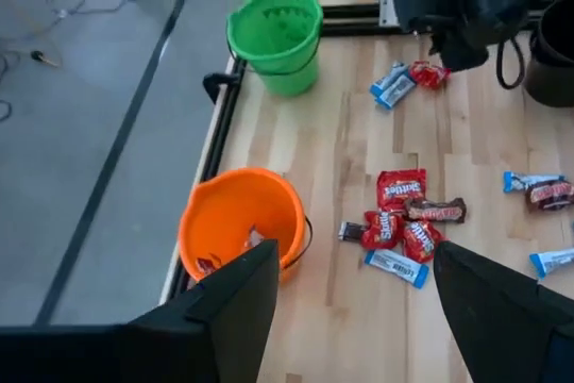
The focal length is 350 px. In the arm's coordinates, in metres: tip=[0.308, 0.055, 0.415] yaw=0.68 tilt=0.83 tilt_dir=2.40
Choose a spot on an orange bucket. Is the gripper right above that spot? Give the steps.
Orange bucket: at (249, 198)
Spot straight below the gripper: (382, 343)
Error right in the image ≈ -0.181 m
Error up in the image ≈ 0.196 m
Image right, in the arm's axes = (cos(yaw), sin(yaw)) = (cos(0.68), sin(0.68)) = (0.778, 0.629)
Image up, in the arm's axes = (-sin(yaw), cos(yaw)) = (-0.629, 0.778)
Move = error right × image right + error up × image up = -0.181 × (0.778, 0.629) + 0.196 × (-0.629, 0.778) = (-0.264, 0.039) m
Target = tip + move = (0.308, 0.055) + (-0.264, 0.039) = (0.044, 0.094) m
Distance to move = √((-0.264)² + 0.039²) = 0.267 m
Lined up (within 0.02 m)? 0.267 ≥ 0.02, so no
